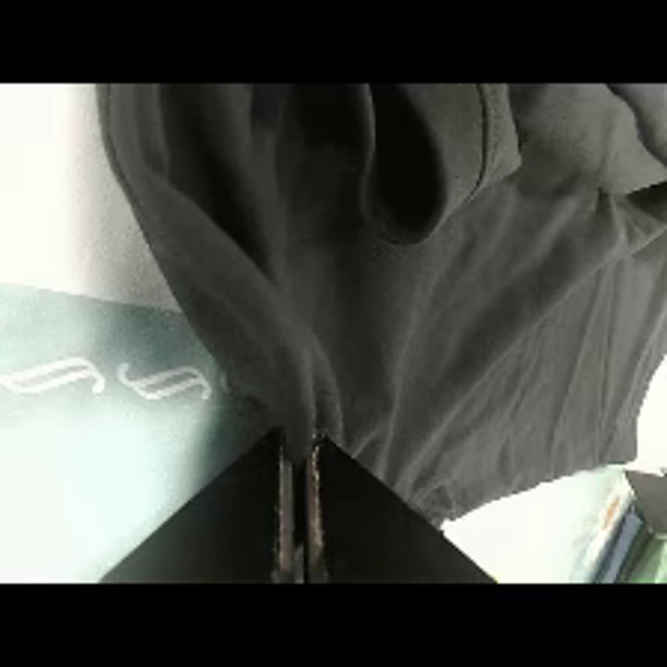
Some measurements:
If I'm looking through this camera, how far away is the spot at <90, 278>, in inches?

It's about 6.5 in away.

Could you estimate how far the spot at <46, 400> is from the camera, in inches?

6.6 in from the camera.

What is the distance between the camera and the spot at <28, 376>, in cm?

It's roughly 16.1 cm from the lens.

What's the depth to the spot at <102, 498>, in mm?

Around 189 mm.

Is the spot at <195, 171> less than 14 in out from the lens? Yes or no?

Yes.

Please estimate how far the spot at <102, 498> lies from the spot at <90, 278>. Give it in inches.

My estimate is 2.4 in.

